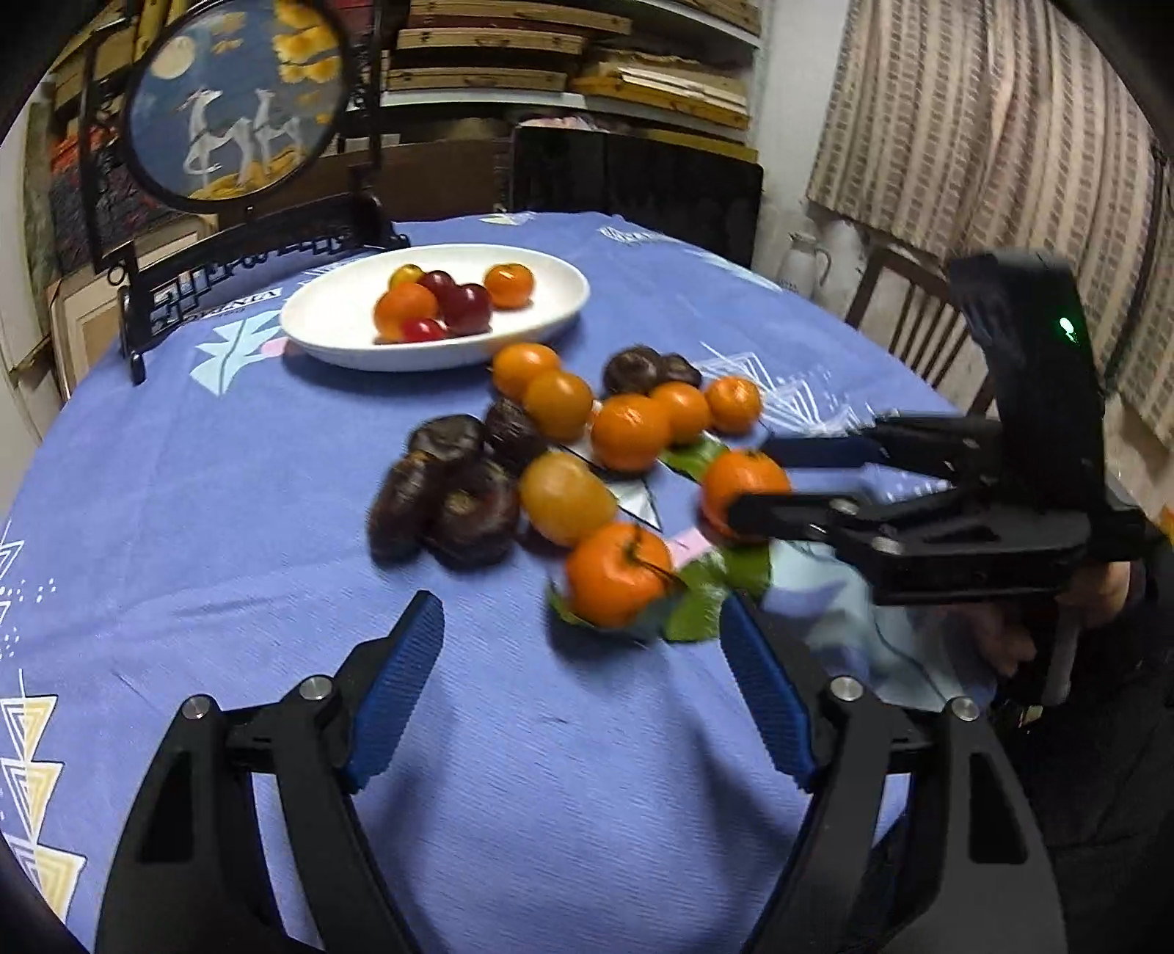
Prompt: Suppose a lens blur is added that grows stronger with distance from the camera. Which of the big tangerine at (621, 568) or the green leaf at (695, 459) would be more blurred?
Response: the green leaf

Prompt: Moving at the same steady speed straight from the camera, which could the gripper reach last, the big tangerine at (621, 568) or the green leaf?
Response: the green leaf

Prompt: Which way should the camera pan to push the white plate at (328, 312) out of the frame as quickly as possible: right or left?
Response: right

